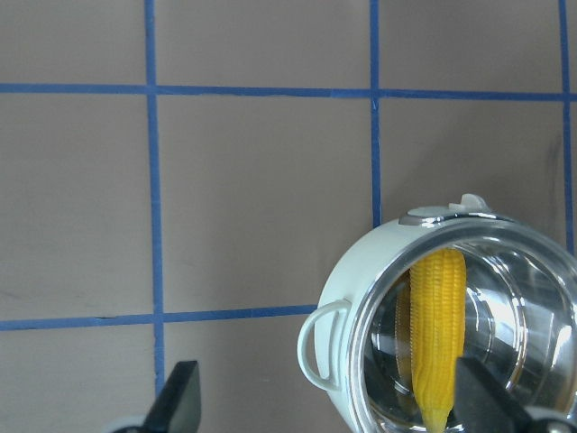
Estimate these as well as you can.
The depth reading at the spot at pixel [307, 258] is 456 mm.
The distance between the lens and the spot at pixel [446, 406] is 389 mm.
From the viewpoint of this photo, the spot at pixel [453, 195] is 479 mm away.
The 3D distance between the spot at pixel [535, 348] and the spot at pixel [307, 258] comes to 242 mm.
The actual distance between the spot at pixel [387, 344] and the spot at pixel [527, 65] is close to 366 mm.
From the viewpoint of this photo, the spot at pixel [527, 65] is 493 mm away.
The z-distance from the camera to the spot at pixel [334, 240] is 460 mm.
